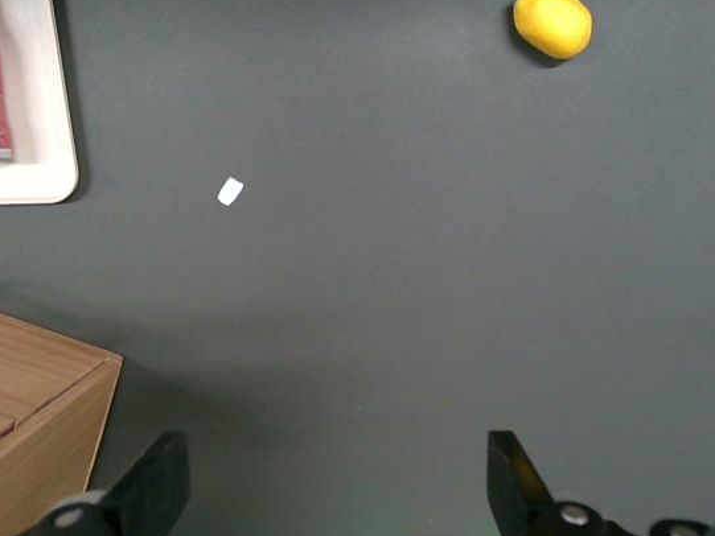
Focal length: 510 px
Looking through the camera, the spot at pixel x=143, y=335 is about 23.7 inches away.
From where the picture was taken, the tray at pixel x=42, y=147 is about 21.8 inches away.
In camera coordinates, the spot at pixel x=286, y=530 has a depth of 25.6 inches.
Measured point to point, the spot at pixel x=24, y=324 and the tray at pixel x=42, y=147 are 8.2 inches apart.
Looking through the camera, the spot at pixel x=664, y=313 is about 22.9 inches away.
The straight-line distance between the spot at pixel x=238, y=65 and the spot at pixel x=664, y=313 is 21.8 inches.
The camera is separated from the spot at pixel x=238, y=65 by 21.1 inches.
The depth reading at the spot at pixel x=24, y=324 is 23.5 inches.
